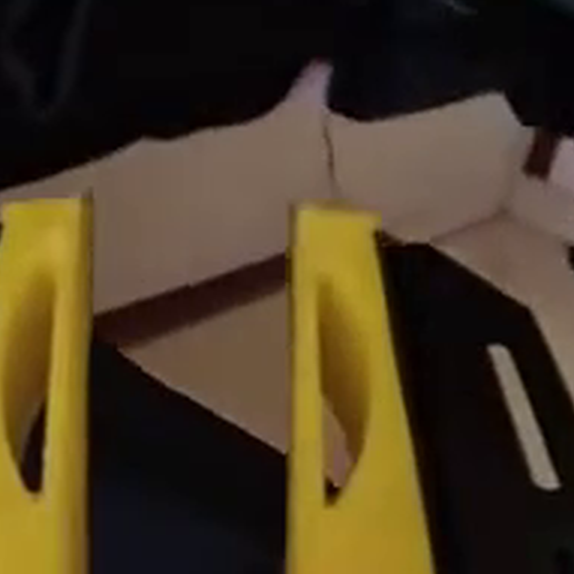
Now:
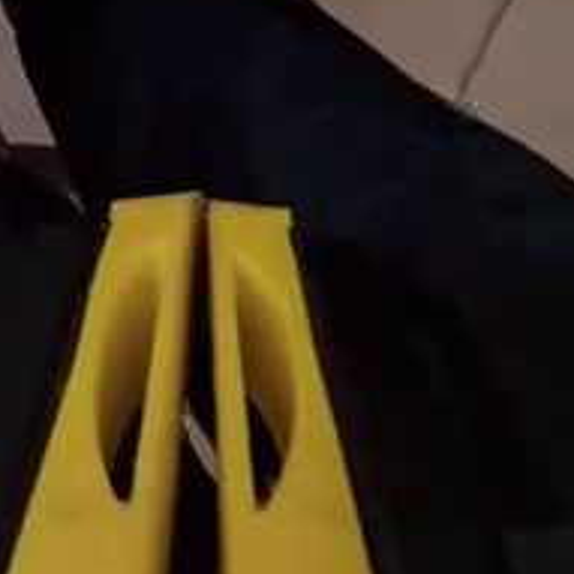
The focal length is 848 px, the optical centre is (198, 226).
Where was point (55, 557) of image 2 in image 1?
moved
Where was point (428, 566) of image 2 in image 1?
on the gripper
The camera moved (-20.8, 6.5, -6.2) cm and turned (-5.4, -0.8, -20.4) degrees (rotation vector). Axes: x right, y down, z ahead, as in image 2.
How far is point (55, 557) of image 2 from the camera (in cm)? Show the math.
Match in image 1: it moved, so can't triangulate
Depth by eye ≈ 7.3 cm
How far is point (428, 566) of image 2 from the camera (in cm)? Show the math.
Match in image 1: it moves with the camera, so can't triangulate
Depth by eye ≈ 7.3 cm
